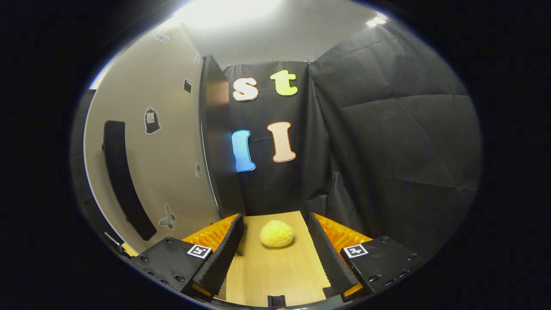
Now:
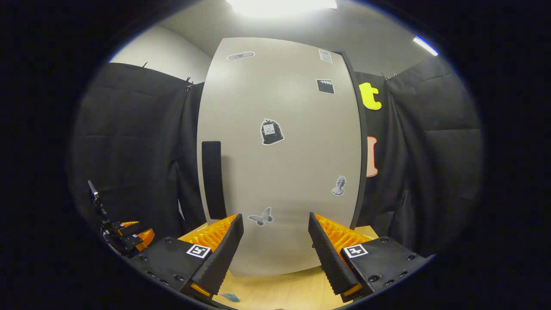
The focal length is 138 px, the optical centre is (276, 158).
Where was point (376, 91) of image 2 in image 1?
[293, 77]
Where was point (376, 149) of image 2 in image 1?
[290, 133]
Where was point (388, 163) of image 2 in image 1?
[310, 146]
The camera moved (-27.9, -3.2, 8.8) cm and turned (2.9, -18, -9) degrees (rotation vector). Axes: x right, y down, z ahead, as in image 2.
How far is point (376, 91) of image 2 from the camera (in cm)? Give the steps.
In image 1: (293, 77)
Lens distortion: too large to triangulate
Estimated depth ≈ 78.5 cm
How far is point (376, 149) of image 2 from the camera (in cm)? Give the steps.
In image 1: (290, 133)
Lens distortion: too large to triangulate
Estimated depth ≈ 78.6 cm
